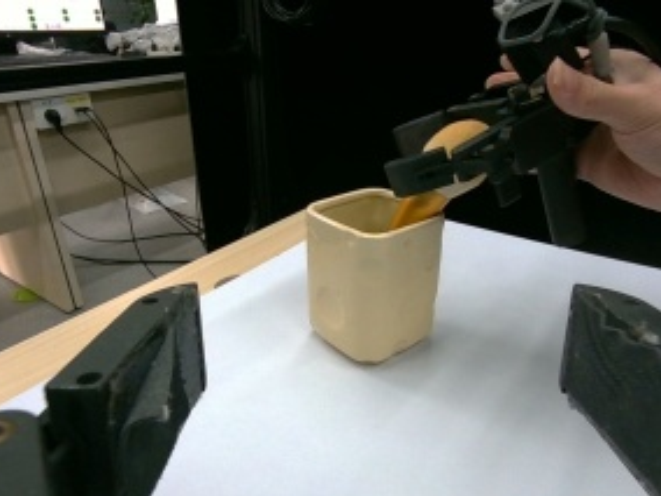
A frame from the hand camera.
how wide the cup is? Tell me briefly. Close to 9.7 centimeters.
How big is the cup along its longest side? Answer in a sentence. It measures roughly 13.6 centimeters.
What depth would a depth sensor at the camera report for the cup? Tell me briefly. Looks like 33.6 centimeters.
